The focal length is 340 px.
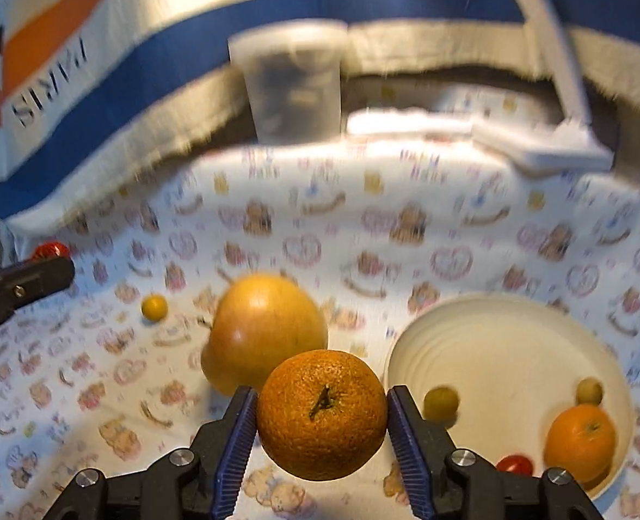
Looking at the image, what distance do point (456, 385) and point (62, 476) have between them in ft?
1.017

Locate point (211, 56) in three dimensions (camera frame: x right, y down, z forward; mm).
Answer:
(-93, -182, 243)

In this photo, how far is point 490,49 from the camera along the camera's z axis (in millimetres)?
266

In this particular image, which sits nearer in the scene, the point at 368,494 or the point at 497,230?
the point at 368,494

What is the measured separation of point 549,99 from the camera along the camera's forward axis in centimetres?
26.9

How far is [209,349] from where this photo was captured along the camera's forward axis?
0.184 meters

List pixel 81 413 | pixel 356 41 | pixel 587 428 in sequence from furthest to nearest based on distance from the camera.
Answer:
pixel 356 41 → pixel 81 413 → pixel 587 428

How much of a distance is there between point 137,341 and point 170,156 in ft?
0.608

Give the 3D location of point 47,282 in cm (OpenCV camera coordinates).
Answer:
(-13.6, 0.6, 12.5)

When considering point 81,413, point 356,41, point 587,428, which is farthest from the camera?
point 356,41

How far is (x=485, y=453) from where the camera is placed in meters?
0.163

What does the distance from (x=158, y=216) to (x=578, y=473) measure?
41.3 cm

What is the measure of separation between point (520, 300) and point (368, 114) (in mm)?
216

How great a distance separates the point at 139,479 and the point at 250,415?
0.145 feet

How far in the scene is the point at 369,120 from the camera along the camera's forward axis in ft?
0.925

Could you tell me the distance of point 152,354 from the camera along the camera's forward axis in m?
0.272

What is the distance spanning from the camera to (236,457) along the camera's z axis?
78 millimetres

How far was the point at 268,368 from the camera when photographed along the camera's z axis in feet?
0.586

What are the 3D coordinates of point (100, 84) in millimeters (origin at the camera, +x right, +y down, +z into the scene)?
(-201, -173, 230)

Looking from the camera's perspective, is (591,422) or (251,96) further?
(251,96)

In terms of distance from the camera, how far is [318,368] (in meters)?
0.109

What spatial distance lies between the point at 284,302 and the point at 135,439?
0.510 feet

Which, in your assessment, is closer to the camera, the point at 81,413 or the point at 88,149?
the point at 81,413
